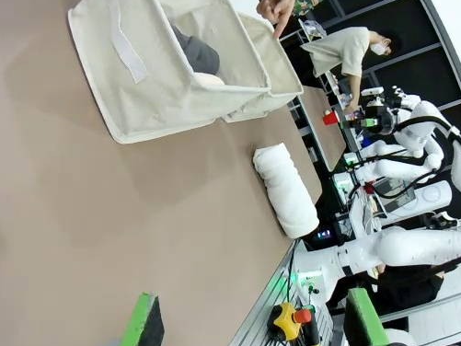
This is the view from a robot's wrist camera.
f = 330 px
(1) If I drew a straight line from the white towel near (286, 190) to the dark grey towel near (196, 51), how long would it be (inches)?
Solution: 13.6 inches
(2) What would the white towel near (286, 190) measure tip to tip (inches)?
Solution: 8.3 inches
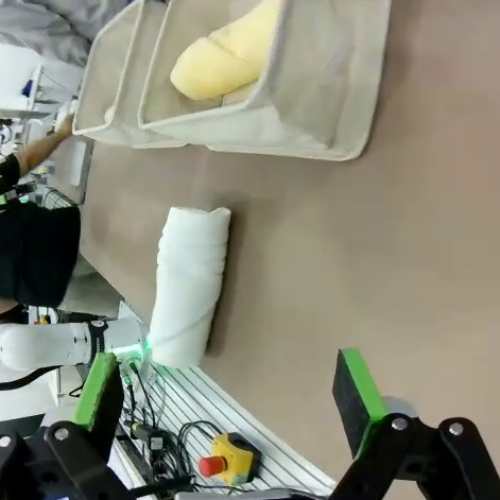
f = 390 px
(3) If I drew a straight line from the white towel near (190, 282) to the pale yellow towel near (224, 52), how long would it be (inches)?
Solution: 11.1 inches
